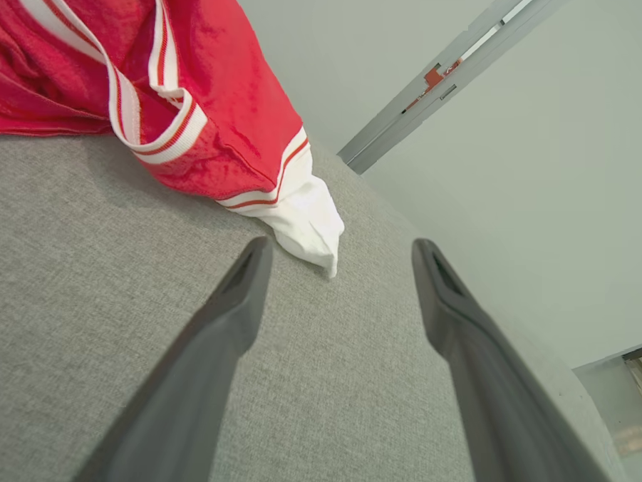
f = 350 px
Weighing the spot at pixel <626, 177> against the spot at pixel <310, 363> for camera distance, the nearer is the spot at pixel <310, 363>.
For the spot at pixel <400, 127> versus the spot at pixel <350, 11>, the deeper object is the spot at pixel <400, 127>.
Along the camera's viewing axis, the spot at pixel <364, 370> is 9.5 inches out.
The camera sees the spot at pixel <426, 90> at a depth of 25.1 inches.
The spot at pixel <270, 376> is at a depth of 7.6 inches.
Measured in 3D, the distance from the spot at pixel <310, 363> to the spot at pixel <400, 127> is 23.3 inches.
